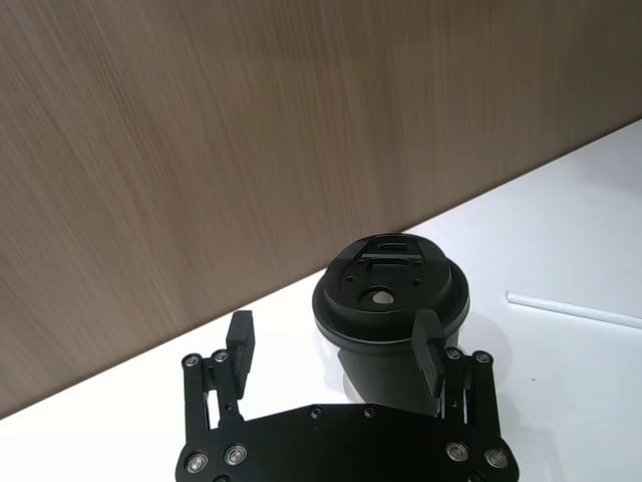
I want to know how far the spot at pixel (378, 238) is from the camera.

24.3 cm.

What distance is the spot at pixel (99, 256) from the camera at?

32.8 cm.

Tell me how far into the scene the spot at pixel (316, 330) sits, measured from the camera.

35.0 cm.

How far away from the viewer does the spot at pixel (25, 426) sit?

32.1 cm.

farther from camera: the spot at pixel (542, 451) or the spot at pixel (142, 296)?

The spot at pixel (142, 296).

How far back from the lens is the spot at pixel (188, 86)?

31.1 cm.

